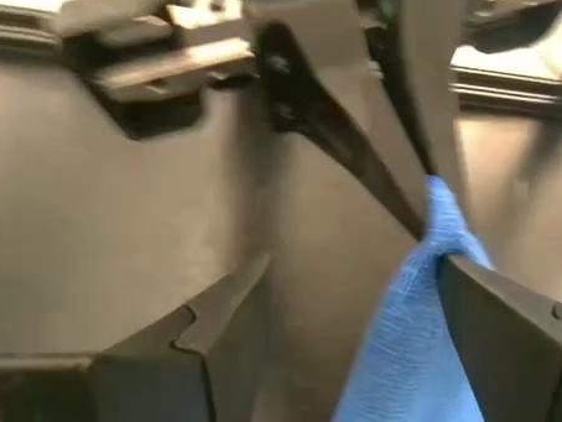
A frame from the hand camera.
whats the distance gripper tips -> the blue cloth located at (409, 386) 3.7 cm
